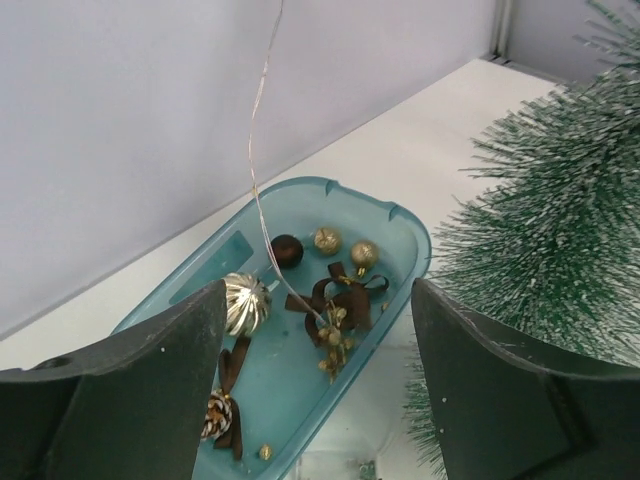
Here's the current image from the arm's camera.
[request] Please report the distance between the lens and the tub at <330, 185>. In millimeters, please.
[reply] ~517mm
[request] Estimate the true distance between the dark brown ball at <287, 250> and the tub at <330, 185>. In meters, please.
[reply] ~0.103m
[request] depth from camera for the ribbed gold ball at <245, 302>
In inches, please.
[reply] ~17.4in
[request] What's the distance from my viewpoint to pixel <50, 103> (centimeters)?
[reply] ~45.3cm
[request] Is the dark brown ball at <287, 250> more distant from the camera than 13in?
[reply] Yes
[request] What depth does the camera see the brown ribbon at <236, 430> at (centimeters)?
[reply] ~40.4cm
